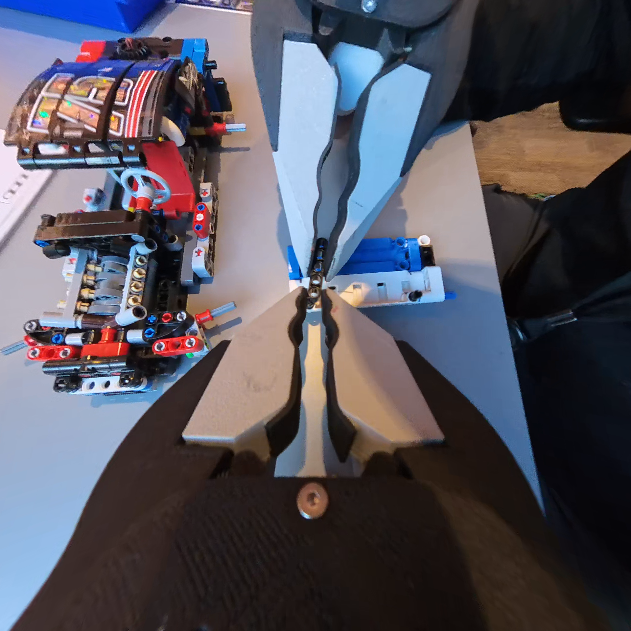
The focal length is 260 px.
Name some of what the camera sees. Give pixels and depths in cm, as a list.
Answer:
- partly built car (119, 239): 13.4 cm
- sub-assembly (385, 287): 17.2 cm
- blue bin (85, 13): 26.8 cm

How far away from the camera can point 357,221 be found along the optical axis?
13.4cm

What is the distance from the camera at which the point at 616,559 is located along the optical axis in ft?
0.658

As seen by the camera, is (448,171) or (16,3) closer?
(448,171)

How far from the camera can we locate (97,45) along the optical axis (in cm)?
19.1

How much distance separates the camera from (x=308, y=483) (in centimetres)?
5.3

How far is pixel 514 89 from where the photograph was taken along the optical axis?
0.225 metres

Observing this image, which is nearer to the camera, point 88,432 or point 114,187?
point 88,432

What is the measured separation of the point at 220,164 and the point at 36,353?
177mm

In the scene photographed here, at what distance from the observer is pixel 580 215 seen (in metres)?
0.221

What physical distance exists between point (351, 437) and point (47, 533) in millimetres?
177

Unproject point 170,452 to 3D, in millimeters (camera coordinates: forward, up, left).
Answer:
(61, -32, 34)

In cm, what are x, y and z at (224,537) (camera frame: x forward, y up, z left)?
(4.5, -3.8, 1.5)

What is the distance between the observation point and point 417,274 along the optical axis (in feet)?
0.568

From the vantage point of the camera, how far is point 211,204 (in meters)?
0.189

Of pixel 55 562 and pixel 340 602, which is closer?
pixel 340 602

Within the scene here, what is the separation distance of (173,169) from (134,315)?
97 millimetres

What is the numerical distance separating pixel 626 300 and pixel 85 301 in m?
0.311
